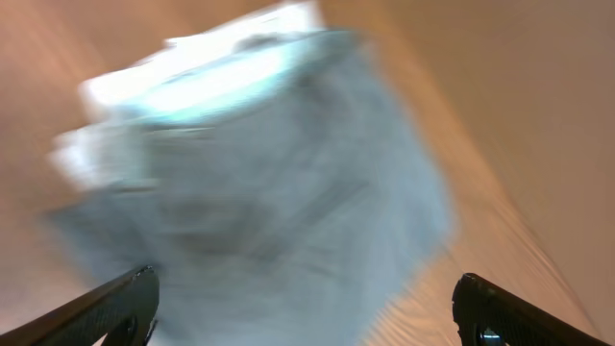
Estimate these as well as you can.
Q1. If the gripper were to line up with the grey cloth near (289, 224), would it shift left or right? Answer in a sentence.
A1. To line up with the grey cloth near (289, 224), the gripper must shift left.

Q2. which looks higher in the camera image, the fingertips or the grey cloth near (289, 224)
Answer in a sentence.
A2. In the camera image, the grey cloth near (289, 224) appears higher than the fingertips.

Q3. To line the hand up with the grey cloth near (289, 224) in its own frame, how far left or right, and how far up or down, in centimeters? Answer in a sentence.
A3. To center the grey cloth near (289, 224) on the tool axis, the gripper moves 2 cm left and 12 cm down.

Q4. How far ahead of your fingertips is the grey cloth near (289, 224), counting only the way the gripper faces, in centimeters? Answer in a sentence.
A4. Along where the gripper points, the separation between its tips and the grey cloth near (289, 224) is 20 cm.

